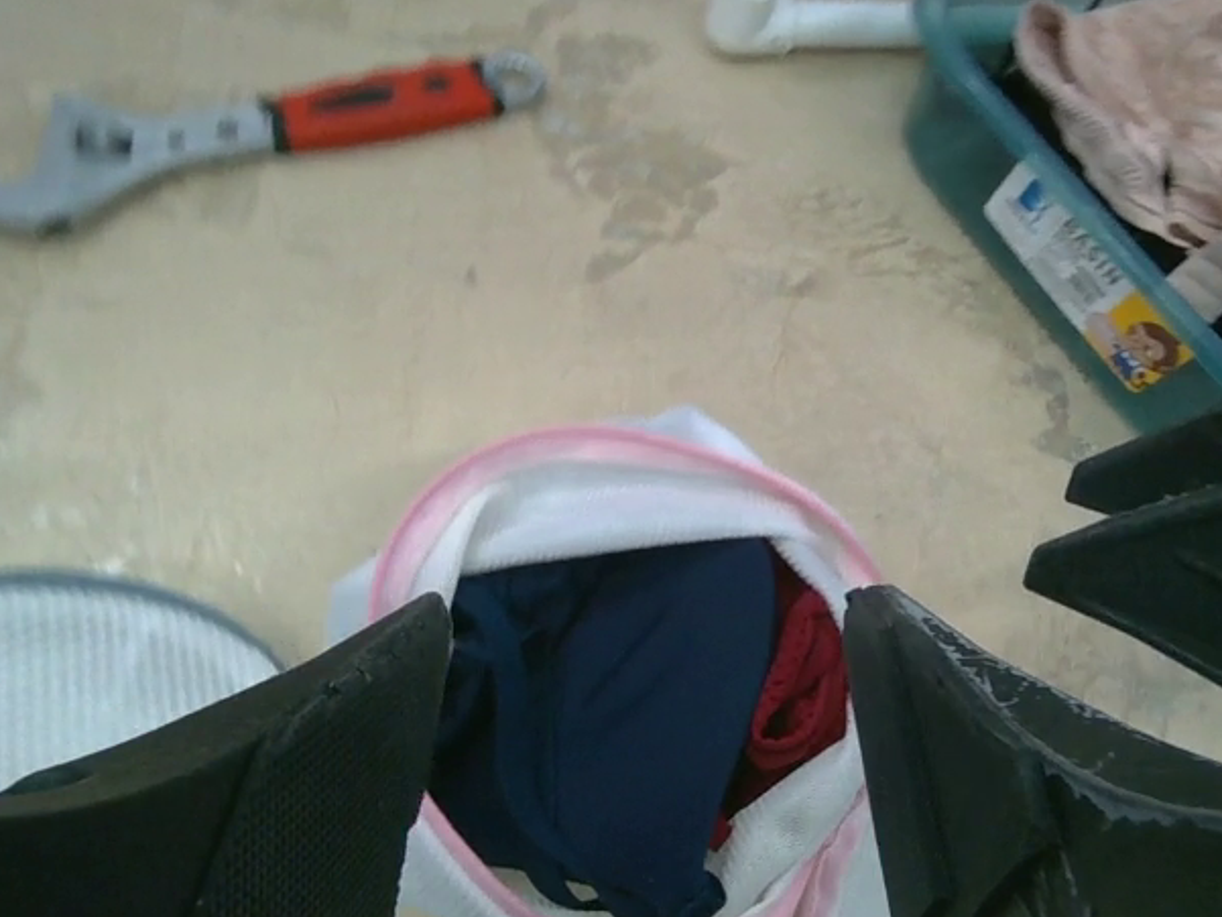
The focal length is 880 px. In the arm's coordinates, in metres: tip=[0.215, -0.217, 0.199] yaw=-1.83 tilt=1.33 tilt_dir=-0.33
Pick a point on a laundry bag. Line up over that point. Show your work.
Laundry bag: at (594, 491)
Going straight down, the gripper lands at: (563, 736)
Offset right in the picture ~ 0.004 m
Offset up in the picture ~ 0.072 m
Picture right, in the arm's axes = (cos(yaw), sin(yaw)) = (cos(-1.83), sin(-1.83)) = (-0.256, -0.967)
Picture up, in the arm's axes = (-sin(yaw), cos(yaw)) = (0.967, -0.256)
Move = offset right * picture right + offset up * picture up = 0.004 * (-0.256, -0.967) + 0.072 * (0.967, -0.256) = (0.069, -0.022) m
Goal = tip + move = (0.215, -0.217) + (0.069, -0.022) = (0.284, -0.239) m
Length of the move = sqrt(0.069**2 + (-0.022)**2) = 0.072 m
Lined up already (within 0.02 m)? 0.072 >= 0.02, so no
